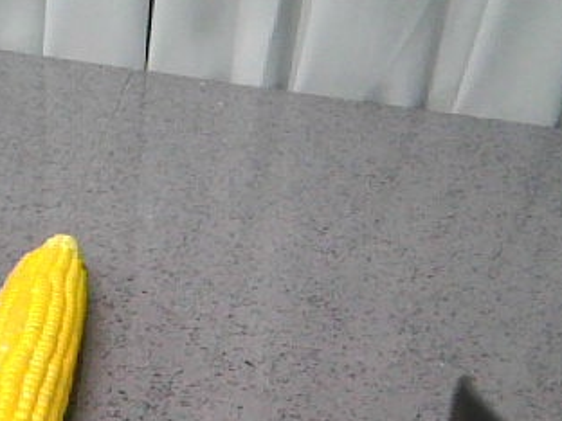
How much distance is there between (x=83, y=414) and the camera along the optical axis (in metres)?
0.422

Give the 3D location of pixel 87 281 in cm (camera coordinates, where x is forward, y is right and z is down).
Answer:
(47.3, -10.5, 3.9)

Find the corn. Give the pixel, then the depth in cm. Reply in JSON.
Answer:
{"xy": [20, 373], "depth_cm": 37.2}

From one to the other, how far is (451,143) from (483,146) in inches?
1.03

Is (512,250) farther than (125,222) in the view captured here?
Yes

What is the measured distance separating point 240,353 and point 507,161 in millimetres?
344

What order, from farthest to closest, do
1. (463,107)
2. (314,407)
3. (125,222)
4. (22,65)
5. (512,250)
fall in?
(463,107), (22,65), (512,250), (125,222), (314,407)

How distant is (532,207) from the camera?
67.3 centimetres

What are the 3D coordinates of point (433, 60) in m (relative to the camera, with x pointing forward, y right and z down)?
(0.773, 0.126, -0.126)

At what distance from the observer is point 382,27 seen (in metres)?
0.753

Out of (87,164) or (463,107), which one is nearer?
(87,164)

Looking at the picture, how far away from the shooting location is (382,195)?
65.3cm

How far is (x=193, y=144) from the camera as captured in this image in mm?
674

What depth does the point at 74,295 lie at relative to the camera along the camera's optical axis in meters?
0.439

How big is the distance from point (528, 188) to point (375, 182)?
121 mm

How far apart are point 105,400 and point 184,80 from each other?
0.398m

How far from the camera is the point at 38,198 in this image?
57.6 centimetres

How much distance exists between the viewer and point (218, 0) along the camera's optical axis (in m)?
0.746
